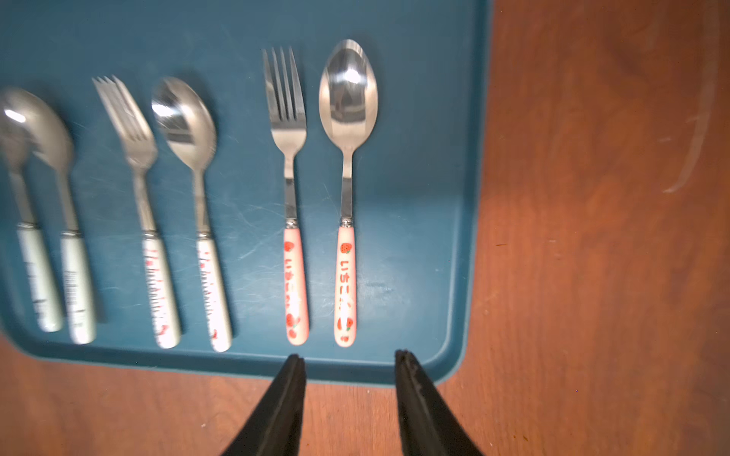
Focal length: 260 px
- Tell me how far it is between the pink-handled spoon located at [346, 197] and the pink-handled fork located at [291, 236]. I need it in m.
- About 0.045 m.
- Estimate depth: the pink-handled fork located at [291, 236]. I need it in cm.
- It's roughly 17.4 cm from the lens.
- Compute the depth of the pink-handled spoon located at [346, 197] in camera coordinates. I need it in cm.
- I'd estimate 17.3 cm.
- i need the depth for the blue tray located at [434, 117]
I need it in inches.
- Its depth is about 6.4 in.
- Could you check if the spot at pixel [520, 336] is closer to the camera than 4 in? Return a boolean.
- false
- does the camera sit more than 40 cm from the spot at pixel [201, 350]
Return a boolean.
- false
